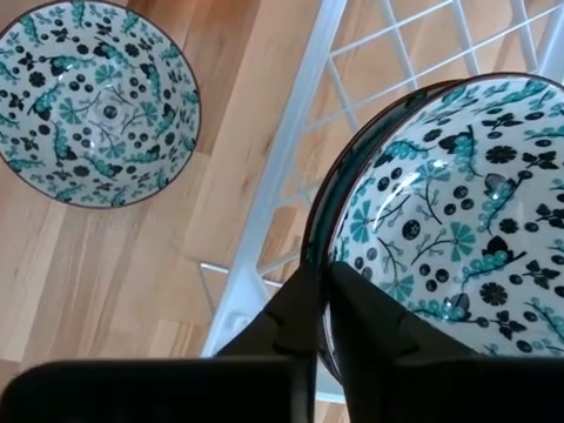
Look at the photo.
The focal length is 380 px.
Prompt: What's the distance from my viewpoint to the patterned bowl near (483,223)?
[A] 152 mm
[B] 322 mm
Response: A

Prompt: Now find how far the patterned bowl near (483,223) is from the spot at (140,121).
[A] 125 mm
[B] 233 mm
[C] 67 mm
Response: B

Prompt: Depth estimate for the spot at (461,239), please.
[A] 154 mm
[B] 217 mm
Response: A

Prompt: What's the depth of the spot at (479,228) in this frame?
[A] 238 mm
[B] 153 mm
Response: B

Prompt: How far off is the spot at (2,299) from whoever took this picture?
[A] 615 mm
[B] 282 mm
Response: B

Prompt: Given the spot at (283,295) and the spot at (273,48), return the one farther from the camera.
[A] the spot at (273,48)
[B] the spot at (283,295)
Response: A

Prompt: quick q: the spot at (140,121) under 140 mm from the cam?
[A] Yes
[B] No
Response: B

Prompt: Please report the distance between the lens and the spot at (39,310).
[A] 603 mm
[B] 289 mm
[C] 139 mm
Response: B

